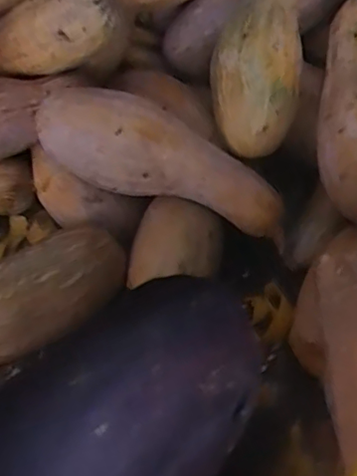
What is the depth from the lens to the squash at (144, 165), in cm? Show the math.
Edges: (35, 123), (280, 198)
True span across the line of sight ≈ 34.3 cm
Span in pixels = sqrt((280 - 35)^2 + (198 - 123)^2) = 256 px
Focal length ≈ 610 px
Distance = focal length * true span / span in pixels = 610 * 34.3 / 256 = 81.7 cm
